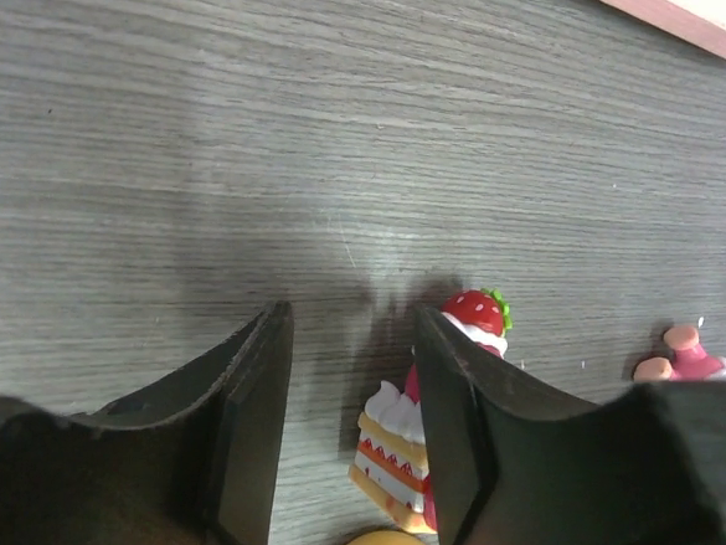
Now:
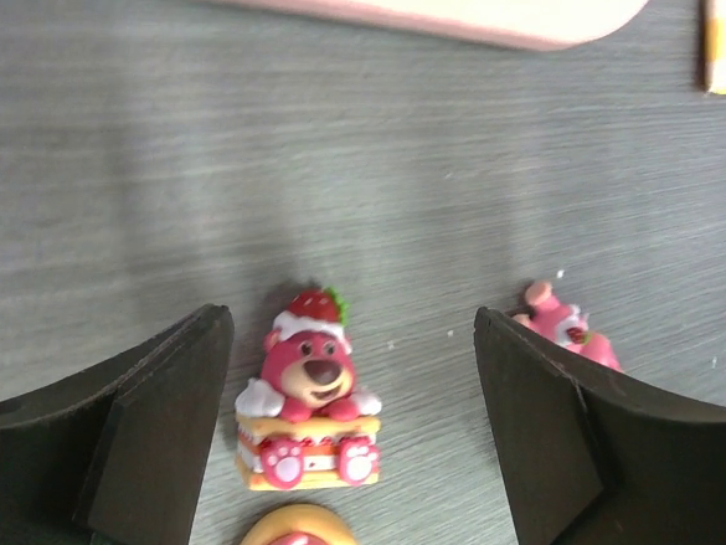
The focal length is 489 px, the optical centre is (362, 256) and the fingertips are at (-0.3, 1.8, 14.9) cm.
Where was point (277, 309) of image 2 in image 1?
[419, 298]
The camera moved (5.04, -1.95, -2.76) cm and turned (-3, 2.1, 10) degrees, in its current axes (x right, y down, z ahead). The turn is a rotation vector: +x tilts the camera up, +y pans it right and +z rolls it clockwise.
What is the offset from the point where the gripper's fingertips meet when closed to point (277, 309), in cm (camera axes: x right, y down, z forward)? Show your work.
Match in image 1: (419, 298)
Lens distortion: small
Corrected for the turn = (419, 298) rotated by (3, -2.1, -10) degrees = (405, 263)
Parallax in x = 405 - 277 = 128 px
Pixels from centre = 405 - 362 = 43 px
Depth = (focal length * move right - pixels from centre * move ahead) / parallax = (489 * 5.04 - 43 * (-2.76)) / 128 = (2464.56 - (-118.68)) / 128 = 2583.24 / 128 = 20.2 cm
Right of the camera = (x - centre x) * depth / focal length = (277 - 362) * 20.2 / 489 = -3.5 cm
Down from the camera = (y - centre y) * depth / focal length = (309 - 256) * 20.2 / 489 = 2.2 cm
From the fingertips = (right, down, depth) - fingertips = (-3.5, 2.2, 20.2) - (-0.3, 1.8, 14.9) = (-3.2, 0.4, 5.3) cm
Would the fingertips close on that exact spot? no
